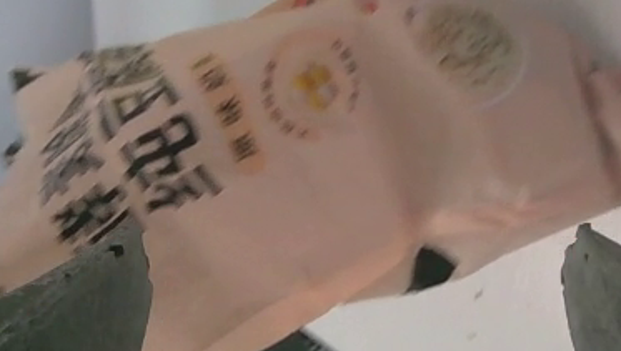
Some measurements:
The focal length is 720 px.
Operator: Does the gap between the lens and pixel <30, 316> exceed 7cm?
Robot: Yes
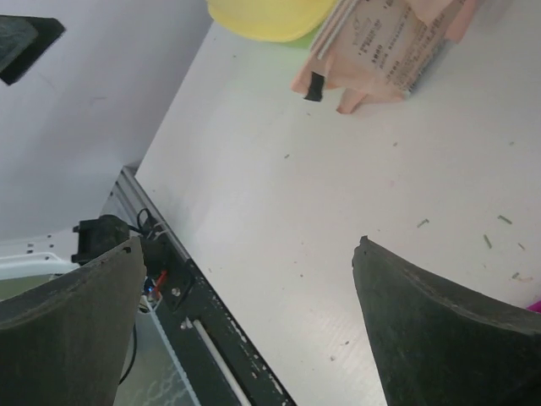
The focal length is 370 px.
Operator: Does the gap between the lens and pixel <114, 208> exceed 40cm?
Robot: Yes
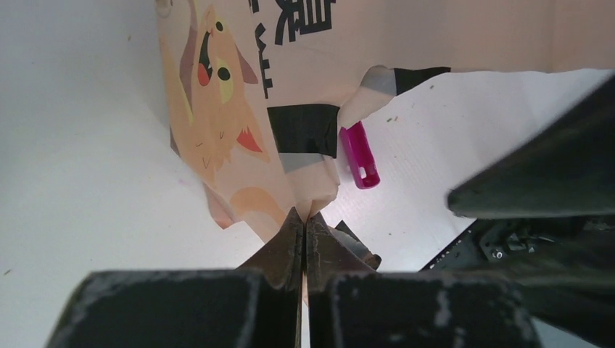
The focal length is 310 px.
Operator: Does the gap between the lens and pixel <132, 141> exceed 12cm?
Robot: Yes
